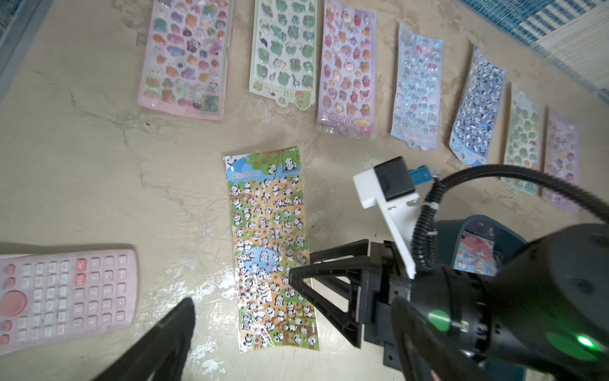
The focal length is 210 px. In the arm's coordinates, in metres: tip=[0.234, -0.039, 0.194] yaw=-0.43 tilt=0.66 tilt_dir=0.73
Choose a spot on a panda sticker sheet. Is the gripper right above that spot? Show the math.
Panda sticker sheet: pixel (271, 250)
Spot straight below the gripper: (251, 247)
Offset right in the picture ≈ 0.026 m
Offset up in the picture ≈ -0.006 m
Picture right, in the arm's axes = (cos(yaw), sin(yaw)) = (cos(-0.43), sin(-0.43)) = (0.909, -0.417)
Picture up, in the arm's axes = (-sin(yaw), cos(yaw)) = (0.417, 0.909)
Move = offset right × picture right + offset up × picture up = 0.026 × (0.909, -0.417) + (-0.006) × (0.417, 0.909) = (0.021, -0.016) m
New position = tip + move = (0.234, -0.039) + (0.021, -0.016) = (0.255, -0.055) m
Distance to move = √(0.021² + (-0.016)²) = 0.026 m
Lined up (within 0.02 m)? 0.026 ≥ 0.02, so no
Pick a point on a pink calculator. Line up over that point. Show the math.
Pink calculator: pixel (66, 297)
Spot straight below the gripper: (251, 247)
Offset right in the picture ≈ -0.177 m
Offset up in the picture ≈ -0.036 m
Picture right, in the arm's axes = (cos(yaw), sin(yaw)) = (cos(-0.43), sin(-0.43)) = (0.909, -0.417)
Picture up, in the arm's axes = (-sin(yaw), cos(yaw)) = (0.417, 0.909)
Move = offset right × picture right + offset up × picture up = -0.177 × (0.909, -0.417) + (-0.036) × (0.417, 0.909) = (-0.176, 0.041) m
New position = tip + move = (0.234, -0.039) + (-0.176, 0.041) = (0.058, 0.002) m
Distance to move = √((-0.176)² + 0.041²) = 0.181 m
Lined up before the move (within 0.02 m)? 0.181 ≥ 0.02, so no
